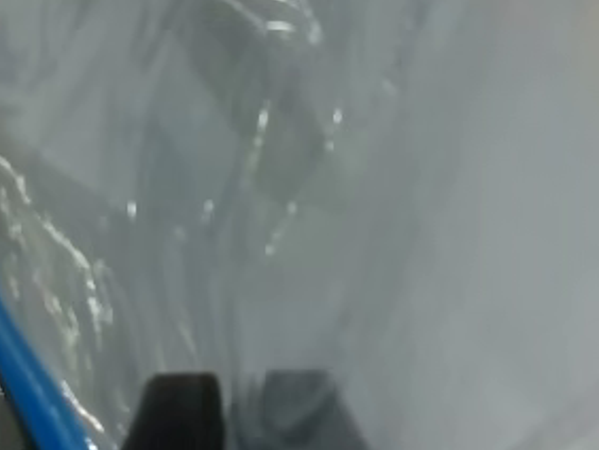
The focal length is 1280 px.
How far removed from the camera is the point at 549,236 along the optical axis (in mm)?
257

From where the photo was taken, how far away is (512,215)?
0.26 meters

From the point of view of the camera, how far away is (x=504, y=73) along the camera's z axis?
10.46 inches

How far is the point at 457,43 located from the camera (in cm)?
27.5

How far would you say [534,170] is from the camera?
0.851 feet

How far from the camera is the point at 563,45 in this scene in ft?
0.82

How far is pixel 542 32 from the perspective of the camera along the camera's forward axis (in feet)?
0.84

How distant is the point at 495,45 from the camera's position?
26.7cm
